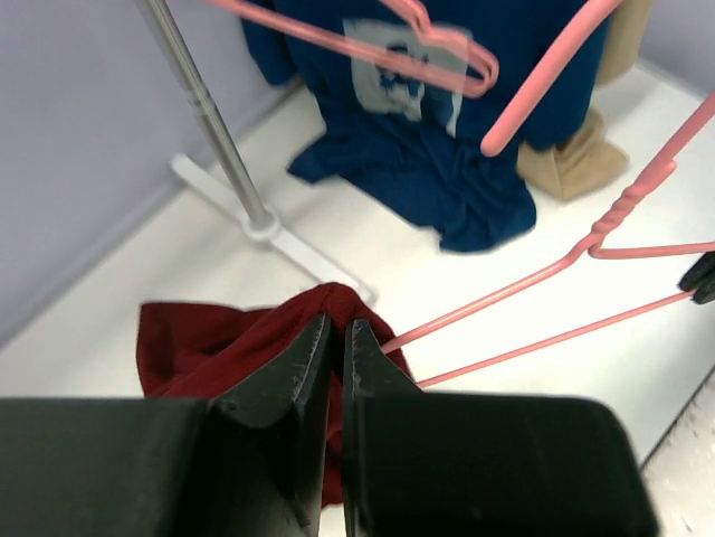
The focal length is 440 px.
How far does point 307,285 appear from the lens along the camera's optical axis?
0.606 meters

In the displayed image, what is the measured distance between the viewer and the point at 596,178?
0.605 m

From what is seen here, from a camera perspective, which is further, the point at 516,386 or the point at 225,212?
the point at 225,212

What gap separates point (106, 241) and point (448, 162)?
1.710 ft

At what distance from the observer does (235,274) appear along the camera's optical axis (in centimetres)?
62.2

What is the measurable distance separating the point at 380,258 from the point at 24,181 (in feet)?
1.477

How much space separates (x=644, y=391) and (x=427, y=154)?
1.351 ft

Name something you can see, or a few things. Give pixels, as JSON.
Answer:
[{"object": "t-shirt", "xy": [223, 341]}]

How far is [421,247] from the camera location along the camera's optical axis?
609mm

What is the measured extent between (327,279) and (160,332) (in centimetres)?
23.7

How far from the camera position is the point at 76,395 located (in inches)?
22.88

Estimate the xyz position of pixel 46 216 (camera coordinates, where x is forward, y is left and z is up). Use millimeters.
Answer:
(566, 403, 77)

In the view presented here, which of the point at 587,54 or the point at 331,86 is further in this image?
the point at 331,86

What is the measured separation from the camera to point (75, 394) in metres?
0.585

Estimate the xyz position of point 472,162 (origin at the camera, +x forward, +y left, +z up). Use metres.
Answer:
(0.609, -0.166, 0.157)

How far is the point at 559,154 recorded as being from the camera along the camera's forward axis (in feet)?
2.014

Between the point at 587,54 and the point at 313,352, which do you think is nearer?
the point at 313,352

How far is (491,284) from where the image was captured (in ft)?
1.910
